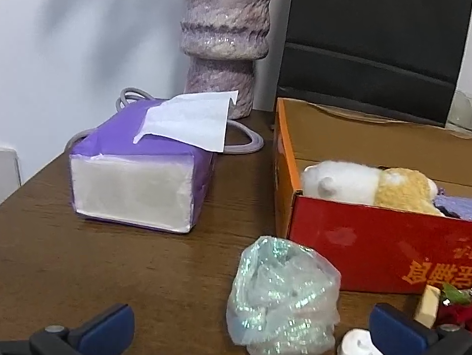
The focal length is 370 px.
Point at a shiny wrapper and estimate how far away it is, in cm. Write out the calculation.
Pixel: (283, 315)
Edges: (231, 292), (337, 312)
Size in the image = √((337 - 231)² + (312 - 292)²) = 108 px
Actual size ≈ 5.6 cm
Distance = focal length × actual size / size in the image = 370 × 5.6 / 108 = 19.2 cm
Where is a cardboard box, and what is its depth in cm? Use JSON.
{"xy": [382, 250], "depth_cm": 22.7}
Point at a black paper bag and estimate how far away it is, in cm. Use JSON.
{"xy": [379, 13], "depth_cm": 42.8}
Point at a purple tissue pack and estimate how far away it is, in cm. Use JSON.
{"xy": [151, 183], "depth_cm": 26.1}
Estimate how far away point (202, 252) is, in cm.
27.2
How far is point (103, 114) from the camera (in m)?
0.665
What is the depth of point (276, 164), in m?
0.342
